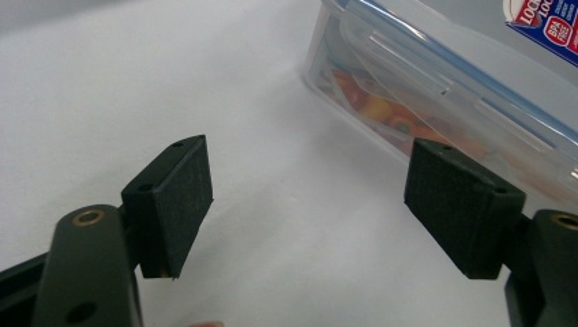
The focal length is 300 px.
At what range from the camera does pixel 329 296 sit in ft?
0.42

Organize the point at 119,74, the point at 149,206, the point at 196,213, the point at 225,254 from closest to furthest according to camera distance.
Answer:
the point at 149,206 → the point at 196,213 → the point at 225,254 → the point at 119,74

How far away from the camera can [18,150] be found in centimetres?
13.2

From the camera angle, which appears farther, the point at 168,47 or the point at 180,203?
the point at 168,47

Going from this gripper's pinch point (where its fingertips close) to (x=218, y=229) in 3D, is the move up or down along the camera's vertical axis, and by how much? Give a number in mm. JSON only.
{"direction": "down", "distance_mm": 34}

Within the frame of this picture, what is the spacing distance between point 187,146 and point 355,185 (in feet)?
0.30

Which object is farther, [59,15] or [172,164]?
[59,15]

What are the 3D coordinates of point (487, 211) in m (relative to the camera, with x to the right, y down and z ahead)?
(0.049, 0.012, 0.072)

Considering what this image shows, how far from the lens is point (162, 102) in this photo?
15.6 centimetres

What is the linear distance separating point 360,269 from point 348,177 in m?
0.05

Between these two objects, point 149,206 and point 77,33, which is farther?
point 77,33

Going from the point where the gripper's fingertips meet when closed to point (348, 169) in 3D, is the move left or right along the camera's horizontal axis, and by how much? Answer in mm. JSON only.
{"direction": "right", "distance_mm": 27}

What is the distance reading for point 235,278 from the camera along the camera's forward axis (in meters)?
0.13

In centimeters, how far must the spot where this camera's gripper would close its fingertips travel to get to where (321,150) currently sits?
5.5

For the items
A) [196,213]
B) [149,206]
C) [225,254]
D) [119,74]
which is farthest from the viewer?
[119,74]

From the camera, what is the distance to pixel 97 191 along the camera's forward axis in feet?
0.43

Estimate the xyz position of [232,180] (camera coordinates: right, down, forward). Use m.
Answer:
(-0.028, 0.008, 0.145)

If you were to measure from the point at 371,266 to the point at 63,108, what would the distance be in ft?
0.55

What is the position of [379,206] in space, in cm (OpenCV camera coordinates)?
(4.7, 2.2, 15.3)

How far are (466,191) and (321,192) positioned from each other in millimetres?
79

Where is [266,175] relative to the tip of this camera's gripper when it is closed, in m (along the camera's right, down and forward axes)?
(-0.016, 0.010, 0.042)

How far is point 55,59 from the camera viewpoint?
15.6 cm

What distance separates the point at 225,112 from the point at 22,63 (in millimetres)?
106

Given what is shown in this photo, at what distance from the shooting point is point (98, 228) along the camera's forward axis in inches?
2.62

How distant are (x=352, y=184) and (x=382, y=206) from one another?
0.02 meters

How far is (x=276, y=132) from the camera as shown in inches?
6.34

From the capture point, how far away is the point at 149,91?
6.21 inches
